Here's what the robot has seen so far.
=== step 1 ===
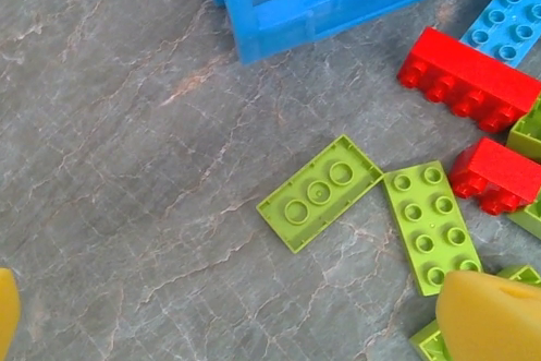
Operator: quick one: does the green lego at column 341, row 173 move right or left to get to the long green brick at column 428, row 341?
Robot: right
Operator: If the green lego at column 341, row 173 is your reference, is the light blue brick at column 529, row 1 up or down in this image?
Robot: up
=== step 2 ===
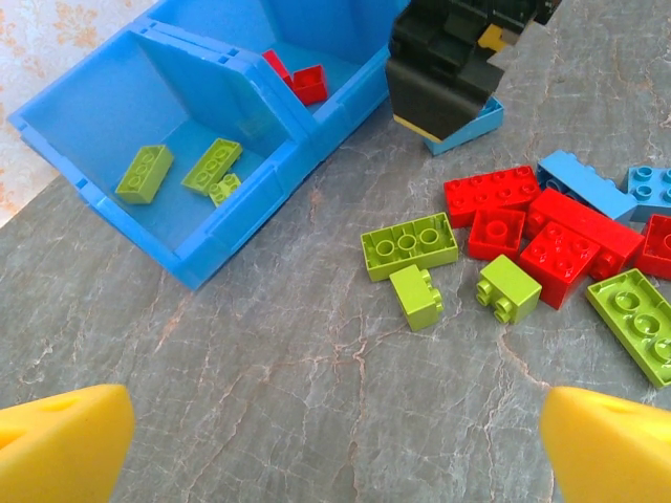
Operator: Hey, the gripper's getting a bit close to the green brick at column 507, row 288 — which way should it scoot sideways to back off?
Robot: left
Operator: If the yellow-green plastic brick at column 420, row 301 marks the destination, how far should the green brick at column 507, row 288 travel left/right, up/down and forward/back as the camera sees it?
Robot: left: 4.9 centimeters, down: 0.9 centimeters and forward: 1.4 centimeters
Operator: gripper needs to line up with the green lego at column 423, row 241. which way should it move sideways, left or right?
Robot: right
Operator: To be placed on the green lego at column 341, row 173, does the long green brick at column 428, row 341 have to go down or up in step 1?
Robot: up
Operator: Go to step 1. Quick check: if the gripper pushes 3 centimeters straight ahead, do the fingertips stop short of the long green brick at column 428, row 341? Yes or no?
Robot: yes
